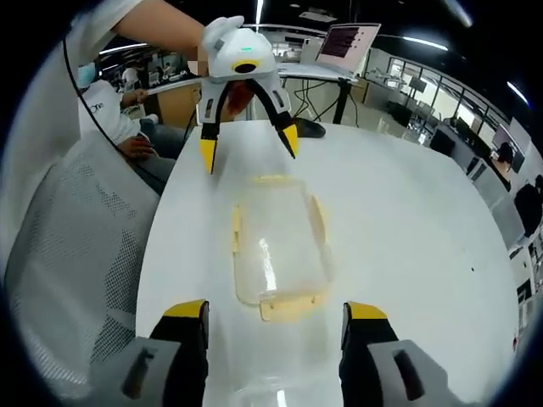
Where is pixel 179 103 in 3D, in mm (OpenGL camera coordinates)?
(-868, 1056, -1248)

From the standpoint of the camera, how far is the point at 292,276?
189 mm

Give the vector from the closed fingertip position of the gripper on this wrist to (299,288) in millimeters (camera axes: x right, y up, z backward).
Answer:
(17, -23, -53)

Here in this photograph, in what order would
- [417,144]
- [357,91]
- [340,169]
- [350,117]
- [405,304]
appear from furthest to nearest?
[357,91] > [350,117] > [417,144] > [340,169] > [405,304]

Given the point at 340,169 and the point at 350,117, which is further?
the point at 350,117

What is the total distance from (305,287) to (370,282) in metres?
0.09

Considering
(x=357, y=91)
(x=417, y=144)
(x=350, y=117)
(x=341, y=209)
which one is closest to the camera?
(x=341, y=209)

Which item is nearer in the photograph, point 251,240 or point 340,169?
point 251,240

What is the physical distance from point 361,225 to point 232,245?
0.18 m

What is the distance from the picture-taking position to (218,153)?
325 mm

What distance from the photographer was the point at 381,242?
22.3cm

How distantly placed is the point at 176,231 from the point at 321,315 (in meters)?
0.20

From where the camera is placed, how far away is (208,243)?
20.7cm

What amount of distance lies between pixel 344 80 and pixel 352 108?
370.6cm

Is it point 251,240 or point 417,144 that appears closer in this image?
point 251,240

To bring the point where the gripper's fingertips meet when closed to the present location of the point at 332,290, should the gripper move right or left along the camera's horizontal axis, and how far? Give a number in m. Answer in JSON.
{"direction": "right", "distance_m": 0.055}

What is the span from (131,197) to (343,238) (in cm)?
31.0

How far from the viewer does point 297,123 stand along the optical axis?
37.4 cm

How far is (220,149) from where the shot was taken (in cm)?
33.5

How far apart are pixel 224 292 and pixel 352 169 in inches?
12.27

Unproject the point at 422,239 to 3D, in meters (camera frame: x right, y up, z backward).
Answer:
(0.260, -0.041, -0.229)

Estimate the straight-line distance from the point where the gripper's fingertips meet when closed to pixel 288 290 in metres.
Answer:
0.06

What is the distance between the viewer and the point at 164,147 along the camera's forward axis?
2.274ft

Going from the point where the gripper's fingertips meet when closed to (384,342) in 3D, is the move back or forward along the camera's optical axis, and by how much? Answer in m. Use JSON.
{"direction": "back", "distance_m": 0.071}

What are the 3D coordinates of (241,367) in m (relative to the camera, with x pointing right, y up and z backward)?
(-0.030, -0.147, -0.125)

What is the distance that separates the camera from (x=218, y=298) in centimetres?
16.9

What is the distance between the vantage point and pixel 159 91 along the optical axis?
108.2 centimetres
